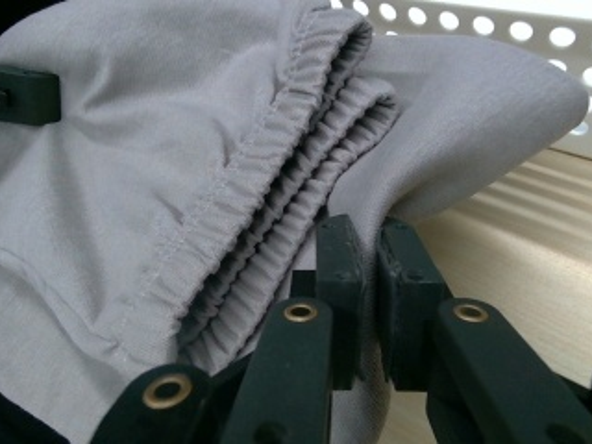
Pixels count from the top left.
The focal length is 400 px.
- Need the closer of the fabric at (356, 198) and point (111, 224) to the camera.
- The closer one is the fabric at (356, 198).
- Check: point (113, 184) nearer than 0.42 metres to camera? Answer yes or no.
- Yes.
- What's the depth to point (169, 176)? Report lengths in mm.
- It's about 178 millimetres away.
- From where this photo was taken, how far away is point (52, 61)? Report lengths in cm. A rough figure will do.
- About 19 centimetres from the camera.
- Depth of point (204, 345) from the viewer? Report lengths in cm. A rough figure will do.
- I'd say 13 centimetres.
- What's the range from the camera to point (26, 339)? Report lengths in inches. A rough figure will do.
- Estimated at 7 inches.
